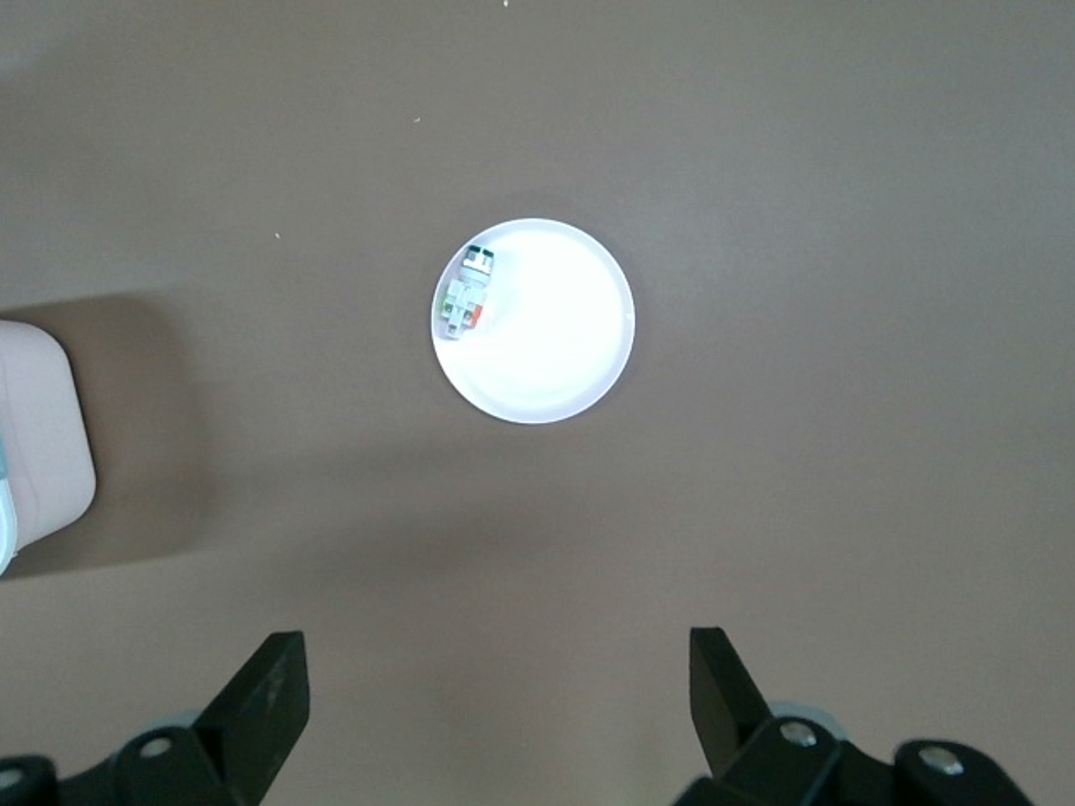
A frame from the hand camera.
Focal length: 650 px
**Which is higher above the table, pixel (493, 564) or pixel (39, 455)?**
It's pixel (39, 455).

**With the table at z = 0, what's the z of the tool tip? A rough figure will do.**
The tips are 454 mm up.

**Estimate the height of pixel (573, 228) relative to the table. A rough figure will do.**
Its height is 16 mm.

